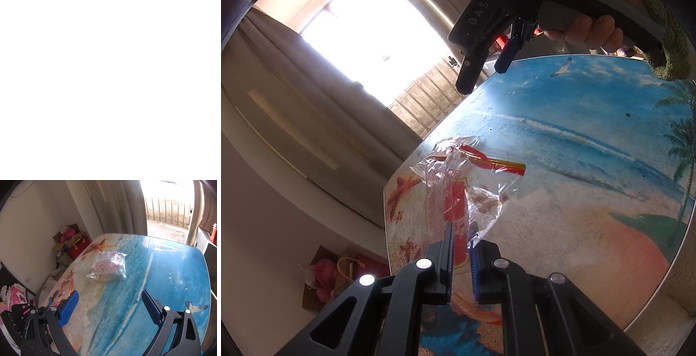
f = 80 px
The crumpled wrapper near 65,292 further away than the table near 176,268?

yes

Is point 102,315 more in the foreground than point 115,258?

yes

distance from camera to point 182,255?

232 millimeters

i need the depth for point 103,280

265 millimeters

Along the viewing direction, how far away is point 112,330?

163 millimeters

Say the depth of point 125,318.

175 millimeters

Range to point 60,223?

1049 millimeters

